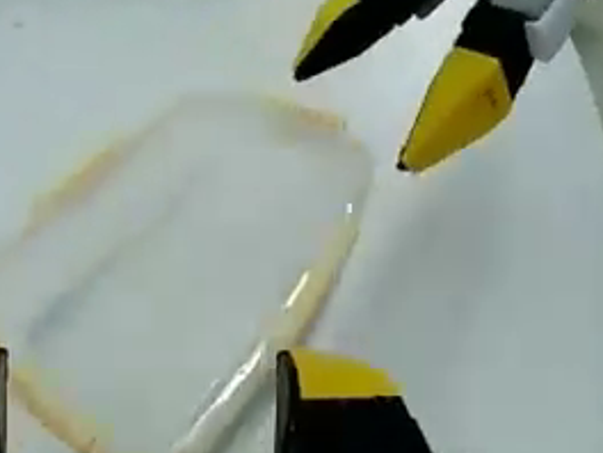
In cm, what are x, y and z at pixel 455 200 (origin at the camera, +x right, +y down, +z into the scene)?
(10.3, -1.3, 30.9)

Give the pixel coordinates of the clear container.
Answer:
[174, 261]

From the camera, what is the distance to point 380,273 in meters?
0.263

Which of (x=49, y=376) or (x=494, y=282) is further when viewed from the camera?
(x=494, y=282)

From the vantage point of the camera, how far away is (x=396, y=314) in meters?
0.248

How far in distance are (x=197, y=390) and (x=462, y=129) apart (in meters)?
0.150

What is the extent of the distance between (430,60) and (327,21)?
0.261 meters

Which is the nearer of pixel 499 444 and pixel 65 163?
pixel 499 444

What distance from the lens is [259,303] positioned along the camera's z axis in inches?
9.47

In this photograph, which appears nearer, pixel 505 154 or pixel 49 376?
pixel 49 376

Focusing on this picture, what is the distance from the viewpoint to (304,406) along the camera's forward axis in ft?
0.311

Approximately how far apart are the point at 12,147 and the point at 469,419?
1.070 feet

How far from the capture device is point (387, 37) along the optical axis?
456 millimetres

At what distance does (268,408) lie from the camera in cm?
20.5

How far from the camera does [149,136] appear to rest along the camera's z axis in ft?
1.031

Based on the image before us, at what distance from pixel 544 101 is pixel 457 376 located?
0.302 meters

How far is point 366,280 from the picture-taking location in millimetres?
259

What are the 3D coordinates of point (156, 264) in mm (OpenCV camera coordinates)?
(-75, 21, 246)
